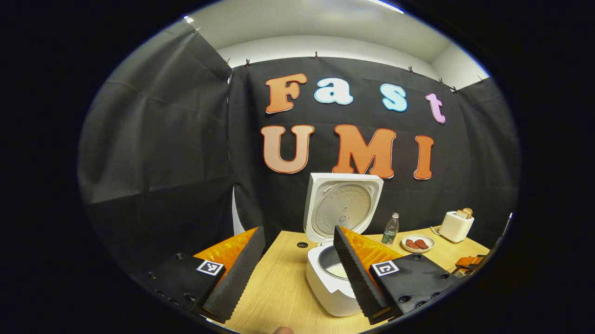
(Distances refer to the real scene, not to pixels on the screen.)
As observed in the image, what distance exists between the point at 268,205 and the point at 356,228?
0.661 m

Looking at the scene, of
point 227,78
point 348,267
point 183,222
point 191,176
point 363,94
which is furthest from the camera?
point 227,78

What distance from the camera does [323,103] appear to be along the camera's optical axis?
79.4cm

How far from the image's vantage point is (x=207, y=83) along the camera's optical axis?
2.067 ft

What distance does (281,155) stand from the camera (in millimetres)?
875

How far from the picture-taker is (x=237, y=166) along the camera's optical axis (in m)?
0.953

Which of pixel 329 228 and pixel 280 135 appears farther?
pixel 280 135

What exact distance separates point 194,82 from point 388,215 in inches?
55.15

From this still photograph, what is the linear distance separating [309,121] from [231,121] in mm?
546

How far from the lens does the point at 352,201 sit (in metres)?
0.397

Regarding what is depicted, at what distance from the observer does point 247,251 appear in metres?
0.094

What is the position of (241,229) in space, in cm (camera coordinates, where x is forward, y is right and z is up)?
(93.4, -39.4, -49.0)

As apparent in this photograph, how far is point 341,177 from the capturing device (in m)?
0.370

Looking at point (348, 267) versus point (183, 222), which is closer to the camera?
point (348, 267)

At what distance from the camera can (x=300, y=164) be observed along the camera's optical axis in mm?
849

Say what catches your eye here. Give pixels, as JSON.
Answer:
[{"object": "rice cooker", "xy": [333, 287]}]

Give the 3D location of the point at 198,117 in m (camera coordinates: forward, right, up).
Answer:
(0.618, -0.515, 0.311)

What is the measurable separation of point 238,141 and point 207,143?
10.14 inches
